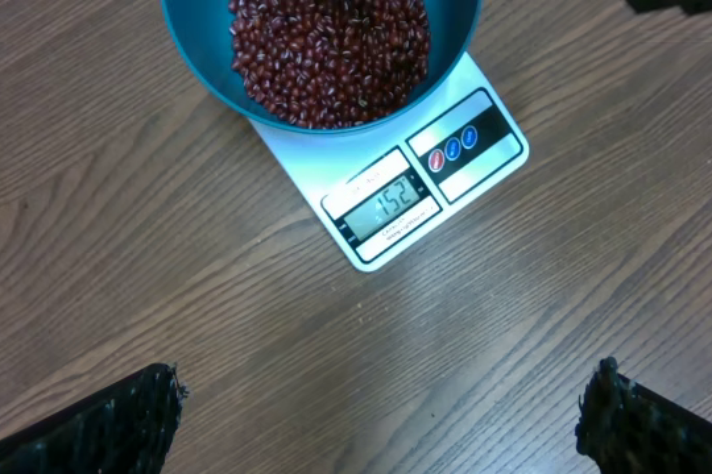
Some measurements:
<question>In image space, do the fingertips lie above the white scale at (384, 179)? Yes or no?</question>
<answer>no</answer>
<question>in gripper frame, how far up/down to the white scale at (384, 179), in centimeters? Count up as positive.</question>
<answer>-2.3</answer>
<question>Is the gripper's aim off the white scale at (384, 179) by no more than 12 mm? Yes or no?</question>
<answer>no</answer>
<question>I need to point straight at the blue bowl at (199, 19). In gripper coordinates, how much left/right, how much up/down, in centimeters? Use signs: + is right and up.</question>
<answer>(-10.9, 7.8)</answer>
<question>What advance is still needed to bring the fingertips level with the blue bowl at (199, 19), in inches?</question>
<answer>8.1</answer>
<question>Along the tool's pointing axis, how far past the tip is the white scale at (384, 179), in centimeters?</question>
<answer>21.7</answer>
